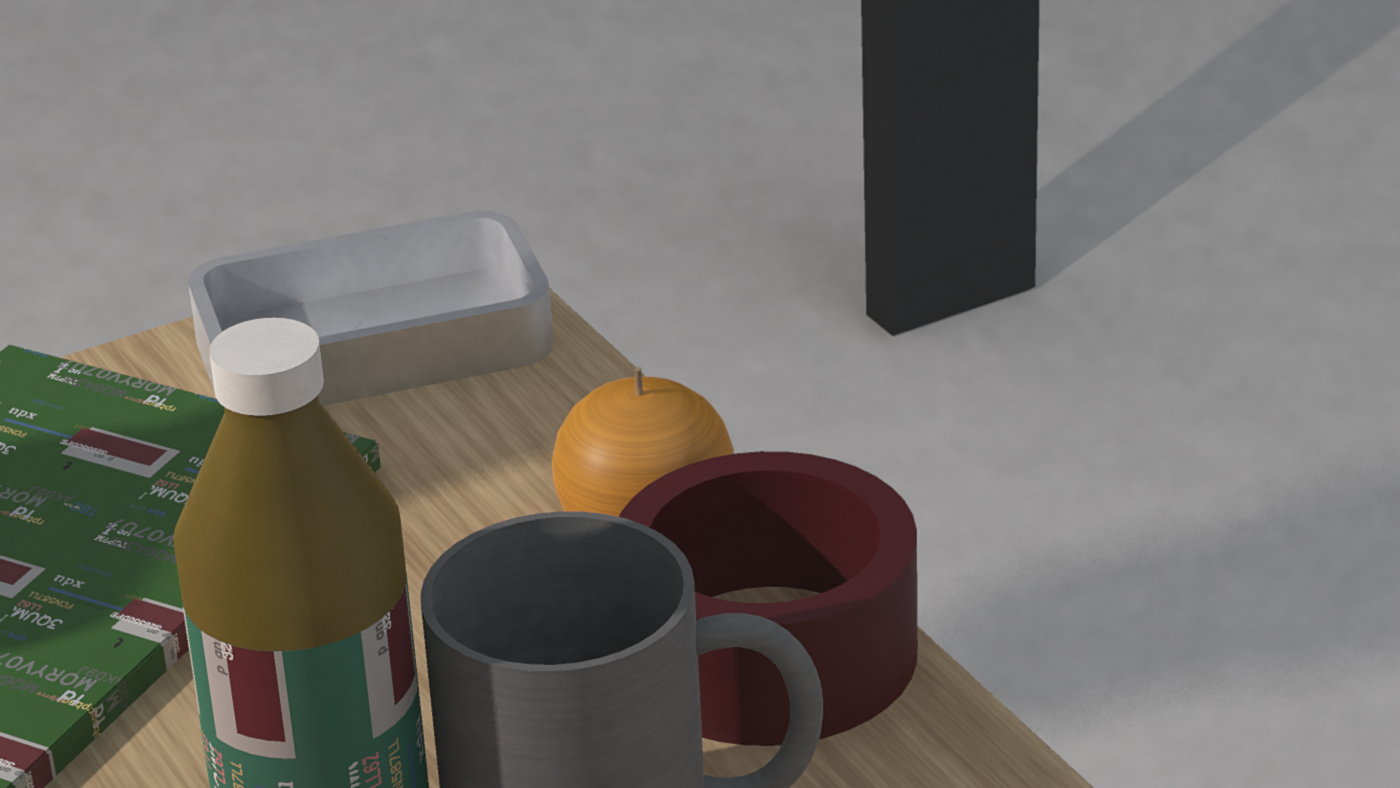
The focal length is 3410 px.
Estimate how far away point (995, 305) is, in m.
2.873
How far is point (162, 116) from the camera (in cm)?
322.8
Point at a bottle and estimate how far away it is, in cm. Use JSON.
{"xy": [295, 585], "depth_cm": 93.8}
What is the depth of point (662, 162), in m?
3.111
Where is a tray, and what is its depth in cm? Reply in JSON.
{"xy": [391, 302], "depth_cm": 133.5}
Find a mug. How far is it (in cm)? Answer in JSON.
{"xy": [595, 705], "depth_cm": 97.0}
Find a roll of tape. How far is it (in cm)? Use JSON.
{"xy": [797, 548], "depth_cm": 115.8}
